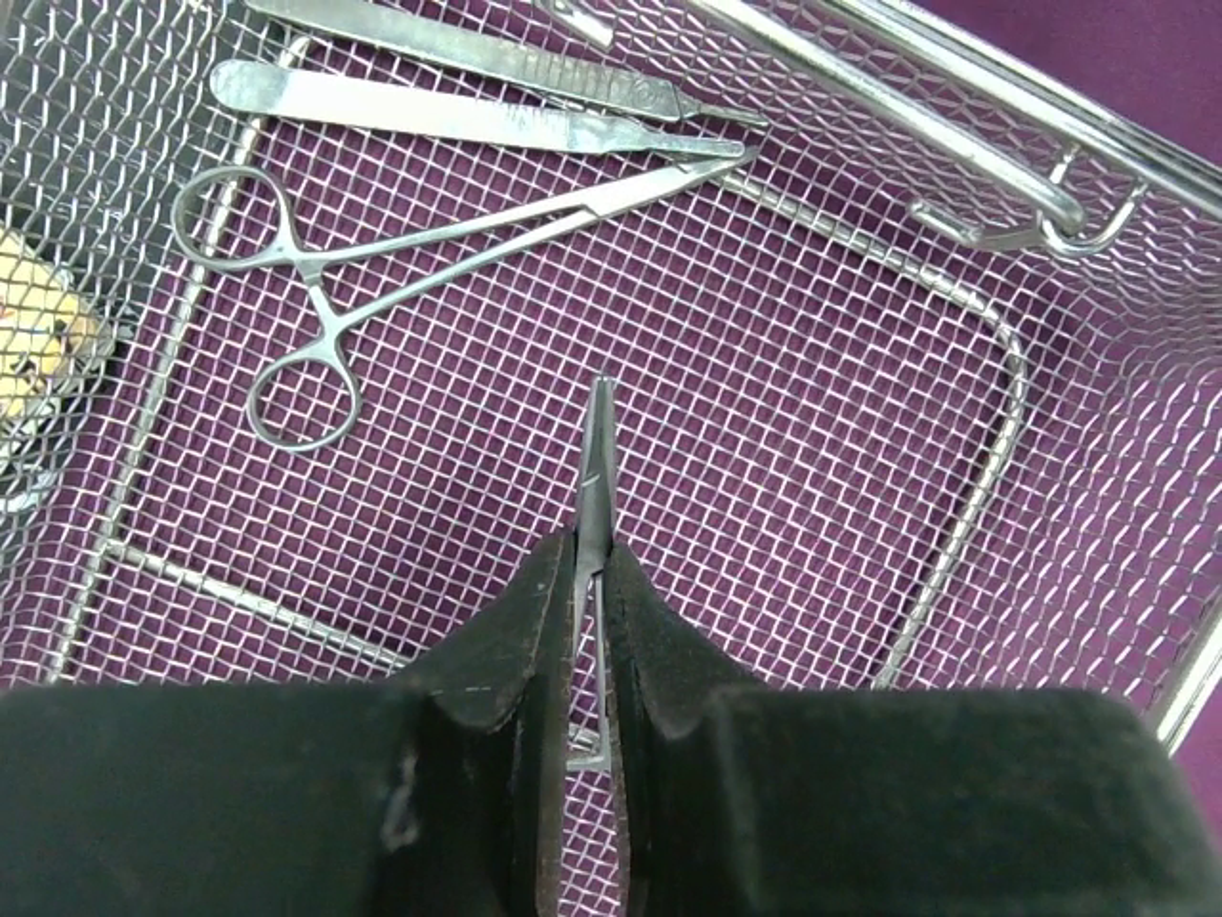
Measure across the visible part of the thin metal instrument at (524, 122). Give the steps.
True span: about 12.8 cm
Edge pixels: (210, 82), (742, 150)
Span in pixels = sqrt((742 - 210)^2 + (150 - 82)^2) = 536 px
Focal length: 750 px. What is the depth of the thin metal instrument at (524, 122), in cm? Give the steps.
Depth = focal length * true span / span in pixels = 750 * 12.8 / 536 = 17.9 cm
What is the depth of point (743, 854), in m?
0.03
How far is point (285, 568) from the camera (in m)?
0.20
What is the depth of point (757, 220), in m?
0.19
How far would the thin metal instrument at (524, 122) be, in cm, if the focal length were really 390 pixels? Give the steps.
Depth = focal length * true span / span in pixels = 390 * 12.8 / 536 = 9.3 cm
